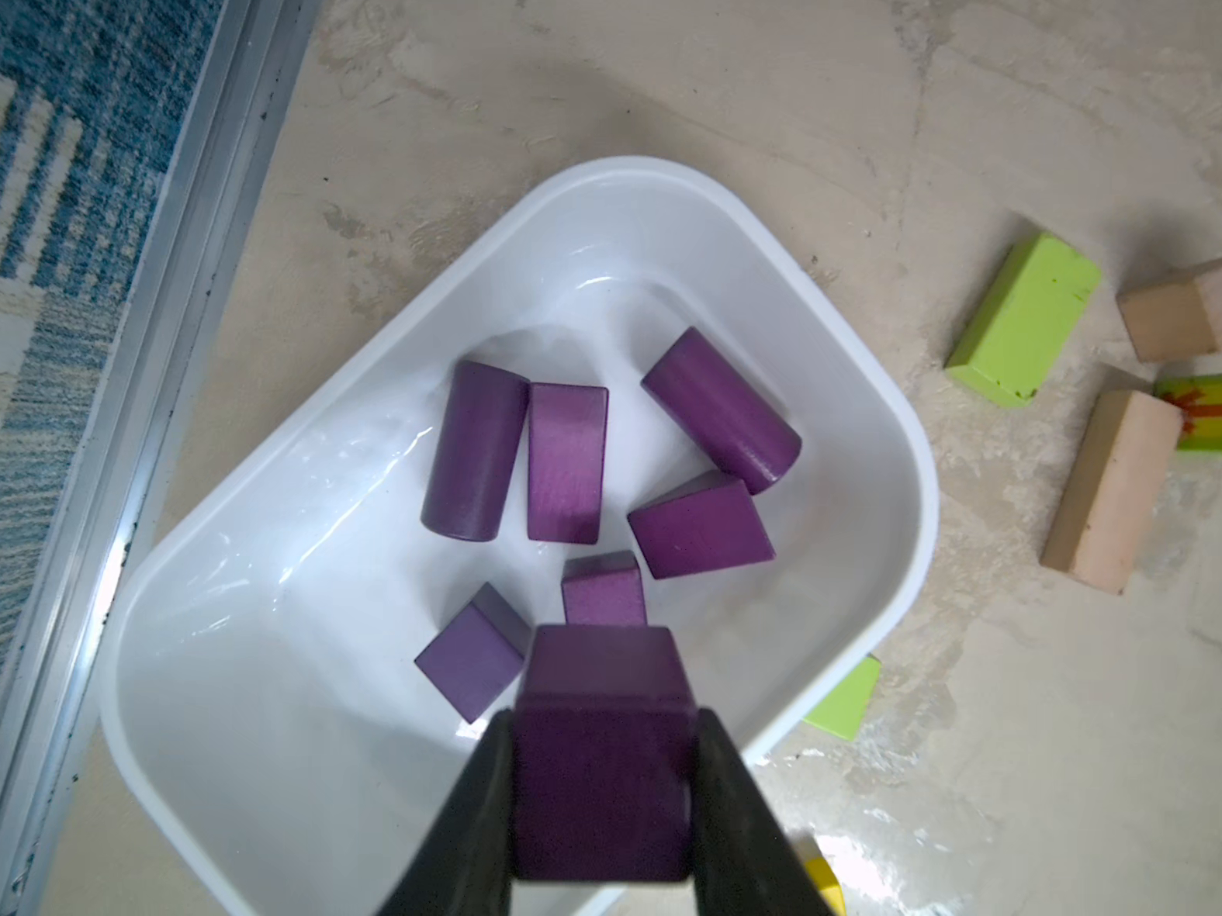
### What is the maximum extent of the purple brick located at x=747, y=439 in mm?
59 millimetres

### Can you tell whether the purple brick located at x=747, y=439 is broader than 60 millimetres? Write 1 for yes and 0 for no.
0

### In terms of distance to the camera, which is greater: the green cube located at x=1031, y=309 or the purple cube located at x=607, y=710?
the green cube

